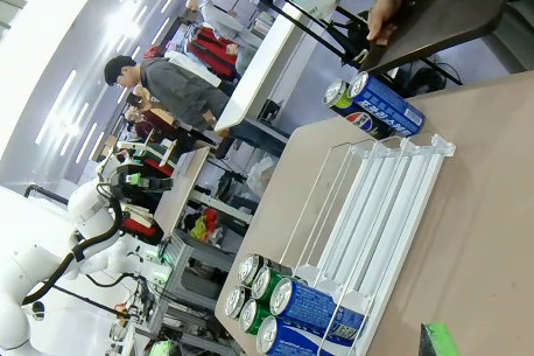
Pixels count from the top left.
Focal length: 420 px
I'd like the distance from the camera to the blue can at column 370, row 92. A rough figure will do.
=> It's about 0.64 m away.
